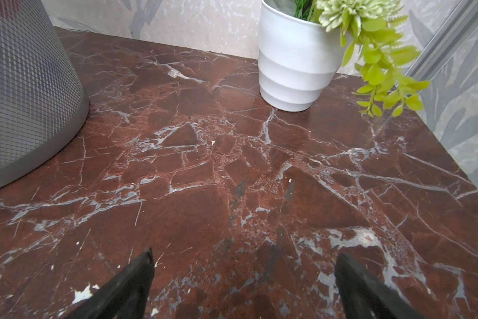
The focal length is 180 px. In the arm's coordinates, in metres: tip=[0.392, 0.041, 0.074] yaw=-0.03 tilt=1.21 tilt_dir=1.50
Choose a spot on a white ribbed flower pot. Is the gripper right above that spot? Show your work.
White ribbed flower pot: pixel (300, 58)
Going straight down, the gripper lands at: (231, 286)
Offset right in the picture ≈ 0.069 m
Offset up in the picture ≈ 0.195 m
Picture right, in the arm's axes = (cos(yaw), sin(yaw)) = (cos(-0.03), sin(-0.03)) = (1.000, -0.030)
Picture up, in the arm's axes = (-sin(yaw), cos(yaw)) = (0.030, 1.000)
Move = offset right × picture right + offset up × picture up = 0.069 × (1.000, -0.030) + 0.195 × (0.030, 1.000) = (0.075, 0.193) m
New position = tip + move = (0.392, 0.041) + (0.075, 0.193) = (0.467, 0.234) m
Distance to move = √(0.075² + 0.193²) = 0.207 m
Lined up (within 0.02 m)? 0.207 ≥ 0.02, so no
